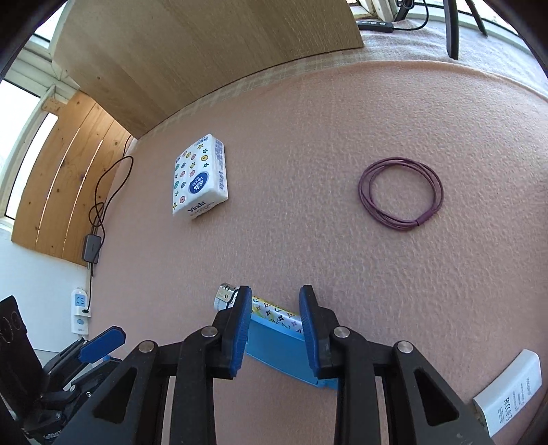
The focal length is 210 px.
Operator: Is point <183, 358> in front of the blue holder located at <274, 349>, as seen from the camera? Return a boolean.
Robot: True
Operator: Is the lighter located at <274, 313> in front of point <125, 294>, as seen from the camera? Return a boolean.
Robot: True
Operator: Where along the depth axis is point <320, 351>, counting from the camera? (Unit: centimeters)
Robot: 7.0 centimeters or so.
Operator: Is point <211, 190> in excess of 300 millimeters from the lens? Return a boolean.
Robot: False
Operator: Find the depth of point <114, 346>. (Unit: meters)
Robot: 0.130 meters.
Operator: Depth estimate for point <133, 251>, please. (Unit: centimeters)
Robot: Point <133, 251> sits about 26.3 centimeters away.
